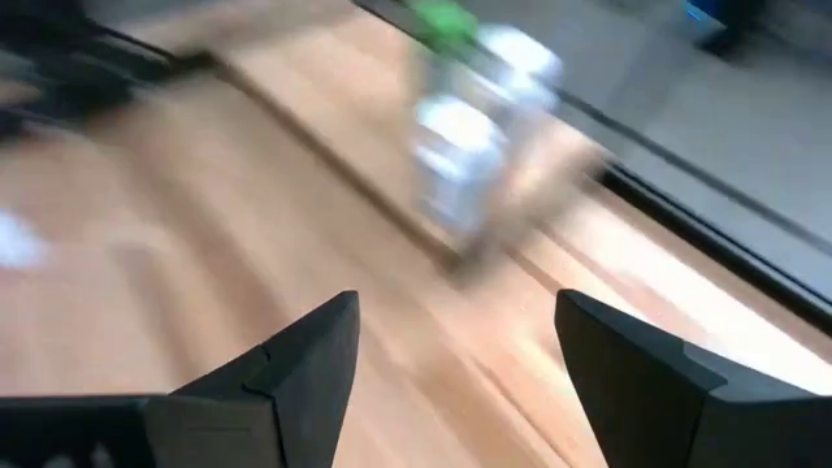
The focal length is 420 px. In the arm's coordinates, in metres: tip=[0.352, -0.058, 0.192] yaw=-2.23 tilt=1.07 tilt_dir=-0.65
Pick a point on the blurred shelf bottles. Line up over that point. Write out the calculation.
Blurred shelf bottles: at (468, 137)
Going straight down, the gripper lands: below the picture
Offset right in the picture ≈ 0.017 m
Offset up in the picture ≈ 0.171 m
Picture right, in the arm's axes = (cos(yaw), sin(yaw)) = (cos(-2.23), sin(-2.23)) = (-0.612, -0.790)
Picture up, in the arm's axes = (-sin(yaw), cos(yaw)) = (0.790, -0.612)
Move = offset right × picture right + offset up × picture up = 0.017 × (-0.612, -0.790) + 0.171 × (0.790, -0.612) = (0.125, -0.118) m
New position = tip + move = (0.352, -0.058) + (0.125, -0.118) = (0.477, -0.176) m
Distance to move = √(0.125² + (-0.118)²) = 0.172 m
Lined up before the move (within 0.02 m)? 0.172 ≥ 0.02, so no
